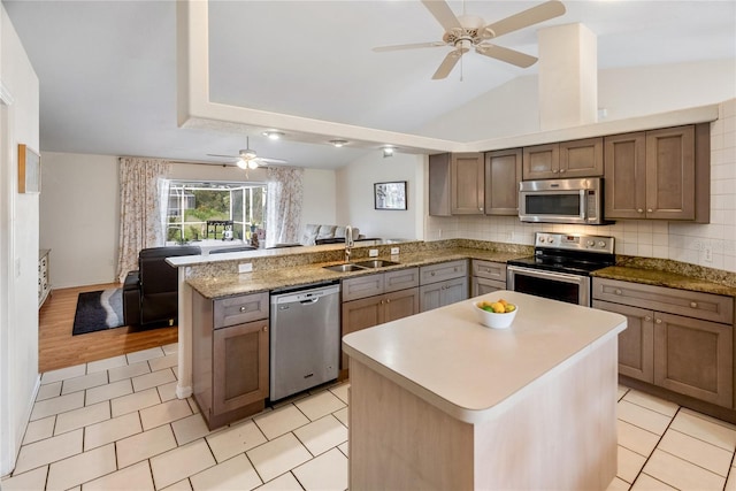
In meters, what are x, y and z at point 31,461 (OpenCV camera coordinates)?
(-1.90, 1.22, 2.07)

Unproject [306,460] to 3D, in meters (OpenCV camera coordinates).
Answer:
(-0.35, 1.24, 2.11)

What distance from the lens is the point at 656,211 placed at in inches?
114

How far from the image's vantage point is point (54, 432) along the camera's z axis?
2336 millimetres

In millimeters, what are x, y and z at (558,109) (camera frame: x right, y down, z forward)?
(1788, -1275, 3443)

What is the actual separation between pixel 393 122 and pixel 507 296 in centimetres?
467

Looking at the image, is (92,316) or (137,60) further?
(92,316)

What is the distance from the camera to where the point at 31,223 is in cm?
269

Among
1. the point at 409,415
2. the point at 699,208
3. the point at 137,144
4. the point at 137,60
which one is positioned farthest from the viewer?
the point at 137,144

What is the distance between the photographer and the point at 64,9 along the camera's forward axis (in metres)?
2.61

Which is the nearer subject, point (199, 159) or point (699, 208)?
point (699, 208)

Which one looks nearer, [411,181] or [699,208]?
[699,208]

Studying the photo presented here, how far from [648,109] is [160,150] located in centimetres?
712

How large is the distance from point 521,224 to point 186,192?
6.54 metres

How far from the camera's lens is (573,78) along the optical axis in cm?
331

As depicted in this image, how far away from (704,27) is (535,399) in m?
3.42

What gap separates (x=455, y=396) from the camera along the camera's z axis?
1116 millimetres

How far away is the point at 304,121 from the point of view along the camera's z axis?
2736 millimetres

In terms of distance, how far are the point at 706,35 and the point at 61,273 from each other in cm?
898

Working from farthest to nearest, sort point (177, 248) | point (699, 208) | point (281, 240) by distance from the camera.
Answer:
1. point (281, 240)
2. point (177, 248)
3. point (699, 208)

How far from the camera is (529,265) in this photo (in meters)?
3.51

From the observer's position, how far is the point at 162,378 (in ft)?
10.1

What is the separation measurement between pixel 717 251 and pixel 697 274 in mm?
256
